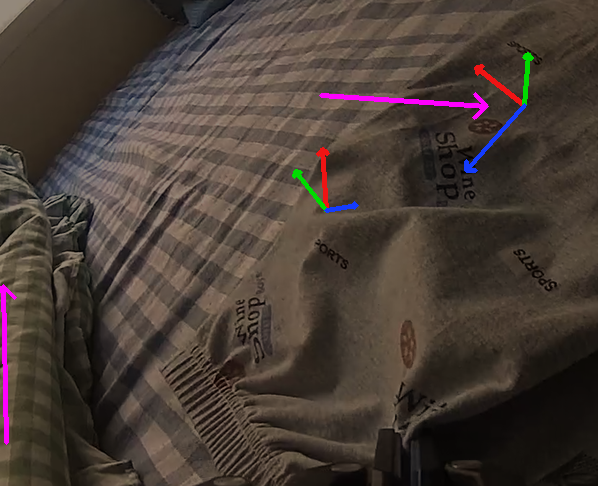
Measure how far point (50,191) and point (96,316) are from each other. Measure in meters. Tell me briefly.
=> Somewhere around 0.549 m.
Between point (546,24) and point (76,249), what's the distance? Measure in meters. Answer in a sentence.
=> They're about 0.479 m apart.
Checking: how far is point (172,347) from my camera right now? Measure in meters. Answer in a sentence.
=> I'd say 0.344 m.
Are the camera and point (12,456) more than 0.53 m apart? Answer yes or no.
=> No
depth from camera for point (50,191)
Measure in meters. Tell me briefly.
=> Roughly 0.890 m.
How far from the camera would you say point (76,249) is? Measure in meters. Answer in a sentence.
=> I'd say 0.537 m.
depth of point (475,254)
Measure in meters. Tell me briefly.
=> 0.186 m.
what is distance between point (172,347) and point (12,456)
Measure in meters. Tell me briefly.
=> Estimated: 0.137 m.
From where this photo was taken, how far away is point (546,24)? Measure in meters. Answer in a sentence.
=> It's about 0.246 m away.
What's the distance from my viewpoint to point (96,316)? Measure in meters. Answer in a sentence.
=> Point (96,316) sits about 0.440 m away.
